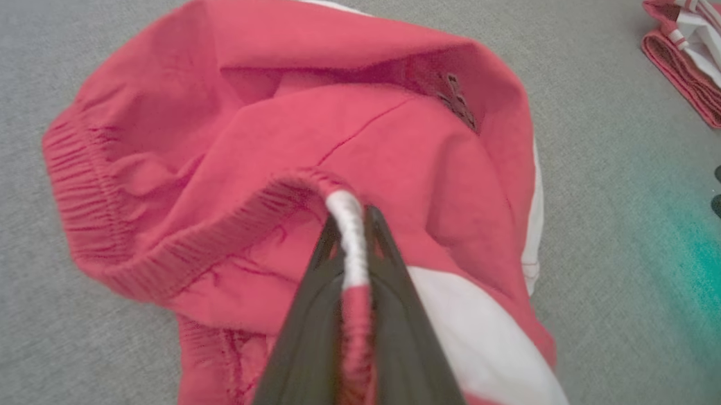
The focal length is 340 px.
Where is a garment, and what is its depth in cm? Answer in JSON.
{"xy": [276, 104], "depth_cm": 13.5}
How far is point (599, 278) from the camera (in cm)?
18.4
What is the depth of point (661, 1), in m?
0.27
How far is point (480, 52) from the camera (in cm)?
11.9
